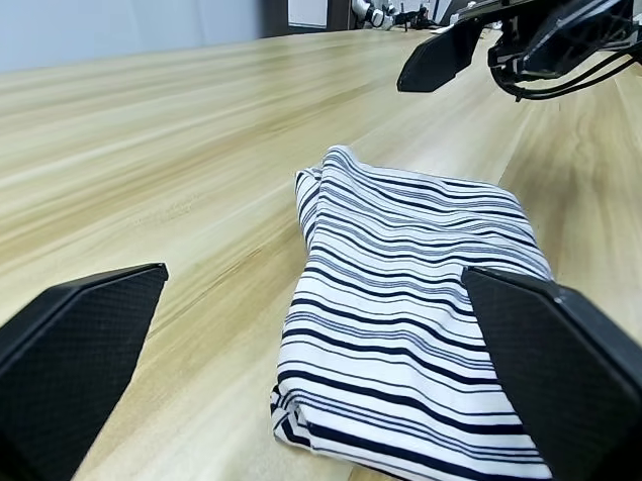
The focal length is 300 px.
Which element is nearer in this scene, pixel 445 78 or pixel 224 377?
pixel 224 377

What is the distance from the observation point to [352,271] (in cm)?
18.5

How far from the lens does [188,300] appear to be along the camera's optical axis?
181mm

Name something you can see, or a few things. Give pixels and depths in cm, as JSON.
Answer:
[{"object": "folded T-shirt", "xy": [410, 310], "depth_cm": 16.8}]

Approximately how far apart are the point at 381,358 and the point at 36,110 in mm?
570

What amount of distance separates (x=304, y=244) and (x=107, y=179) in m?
0.210

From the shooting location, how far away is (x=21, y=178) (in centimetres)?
29.1

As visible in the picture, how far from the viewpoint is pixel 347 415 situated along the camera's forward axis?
125 millimetres

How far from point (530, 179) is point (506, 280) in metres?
0.316

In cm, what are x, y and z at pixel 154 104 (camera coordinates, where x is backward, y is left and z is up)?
(-47.1, 24.8, 20.1)

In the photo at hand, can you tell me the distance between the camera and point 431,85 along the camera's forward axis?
0.222 m

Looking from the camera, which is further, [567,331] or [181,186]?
[181,186]

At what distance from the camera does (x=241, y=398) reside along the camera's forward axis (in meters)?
0.137

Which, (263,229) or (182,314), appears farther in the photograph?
(263,229)

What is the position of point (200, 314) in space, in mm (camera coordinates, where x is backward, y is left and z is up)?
(-173, 69, -43)

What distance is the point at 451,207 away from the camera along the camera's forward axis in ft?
0.810

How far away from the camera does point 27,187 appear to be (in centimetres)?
27.8

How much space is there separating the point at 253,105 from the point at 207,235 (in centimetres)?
33.0
